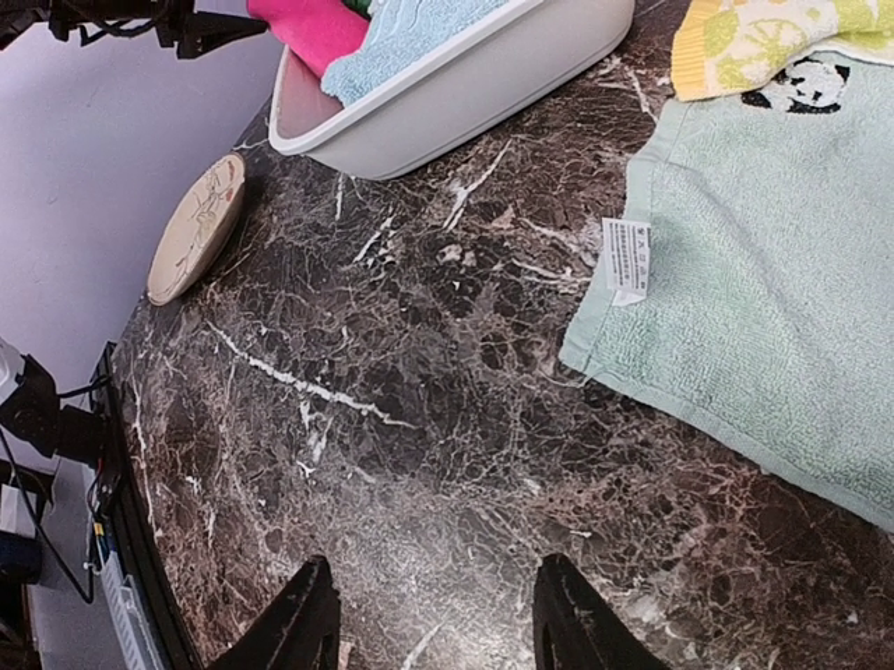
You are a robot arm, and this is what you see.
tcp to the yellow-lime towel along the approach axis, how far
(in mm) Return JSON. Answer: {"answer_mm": 140}
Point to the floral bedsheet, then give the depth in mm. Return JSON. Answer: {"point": null, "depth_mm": null}
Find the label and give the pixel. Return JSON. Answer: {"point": [627, 257]}
